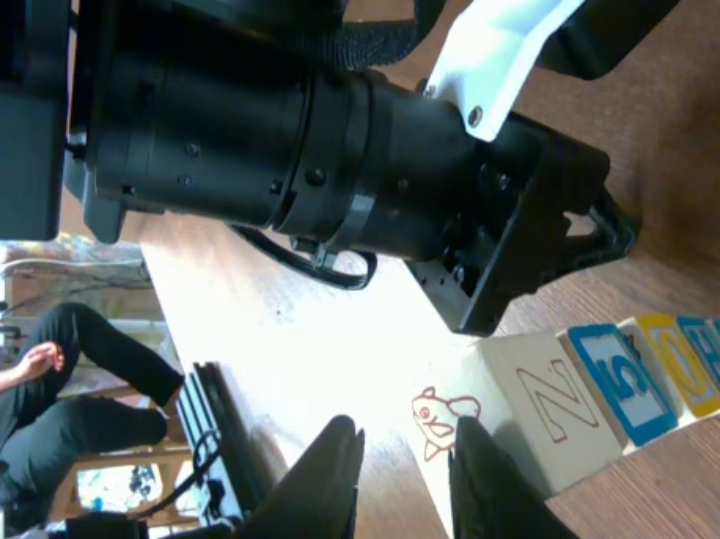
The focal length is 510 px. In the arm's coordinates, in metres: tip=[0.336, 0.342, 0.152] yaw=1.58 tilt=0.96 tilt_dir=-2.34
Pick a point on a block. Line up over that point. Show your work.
Block: pixel (626, 395)
Where the gripper would land: (435, 436)
Offset right in the image ≈ 0.020 m
Offset up in the image ≈ 0.007 m
Image right, in the arm's axes = (cos(yaw), sin(yaw)) = (cos(1.58), sin(1.58)) = (-0.009, 1.000)
Image up, in the arm's axes = (-sin(yaw), cos(yaw)) = (-1.000, -0.009)
Move = offset right × image right + offset up × image up = 0.020 × (-0.009, 1.000) + 0.007 × (-1.000, -0.009) = (-0.007, 0.020) m
Target = tip + move = (0.336, 0.342) + (-0.007, 0.020) = (0.329, 0.362) m
Distance to move = √((-0.007)² + 0.020²) = 0.021 m
Already lined up (within 0.02 m)? 0.021 ≥ 0.02, so no
